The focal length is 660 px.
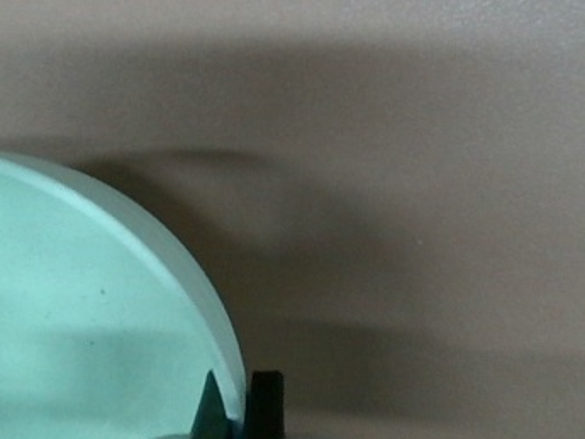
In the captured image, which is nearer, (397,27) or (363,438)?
(397,27)

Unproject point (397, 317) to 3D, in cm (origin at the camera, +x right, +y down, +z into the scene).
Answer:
(2.9, 2.6, 18.2)

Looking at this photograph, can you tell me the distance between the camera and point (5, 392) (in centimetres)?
19.7

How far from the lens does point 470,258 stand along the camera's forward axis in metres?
0.17

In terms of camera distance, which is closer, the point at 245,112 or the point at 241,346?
the point at 245,112

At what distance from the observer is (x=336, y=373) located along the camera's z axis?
19.0cm

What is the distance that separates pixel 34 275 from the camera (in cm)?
18.2

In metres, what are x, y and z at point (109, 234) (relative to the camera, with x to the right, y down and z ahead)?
(-0.048, 0.004, 0.174)

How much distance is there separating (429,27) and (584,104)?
0.04 meters

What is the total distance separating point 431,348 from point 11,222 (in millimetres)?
118

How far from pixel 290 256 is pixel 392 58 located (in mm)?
60

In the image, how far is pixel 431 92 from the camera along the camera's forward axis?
0.531 feet

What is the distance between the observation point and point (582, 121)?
159 millimetres

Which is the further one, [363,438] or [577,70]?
[363,438]

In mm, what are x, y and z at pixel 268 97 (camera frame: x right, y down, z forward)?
(-6, -32, 168)

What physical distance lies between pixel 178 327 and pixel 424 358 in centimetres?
6.8

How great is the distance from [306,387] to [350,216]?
0.05m

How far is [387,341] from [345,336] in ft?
0.04

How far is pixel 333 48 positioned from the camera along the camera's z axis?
0.16 metres

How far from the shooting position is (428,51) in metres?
0.16

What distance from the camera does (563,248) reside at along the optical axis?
0.555 feet
